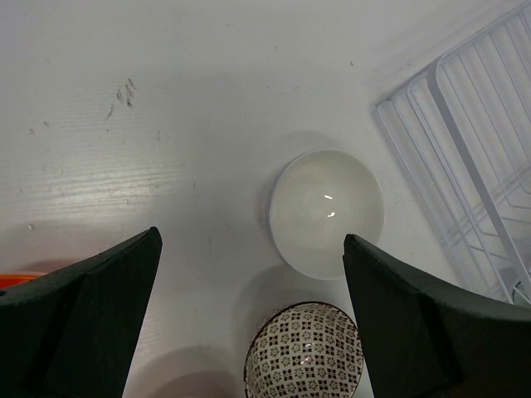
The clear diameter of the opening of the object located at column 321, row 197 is 10.8 centimetres.
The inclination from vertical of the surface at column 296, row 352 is 80°.
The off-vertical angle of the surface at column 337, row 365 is 49°.
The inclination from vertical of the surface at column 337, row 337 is 50°.
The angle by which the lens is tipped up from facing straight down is 18°.
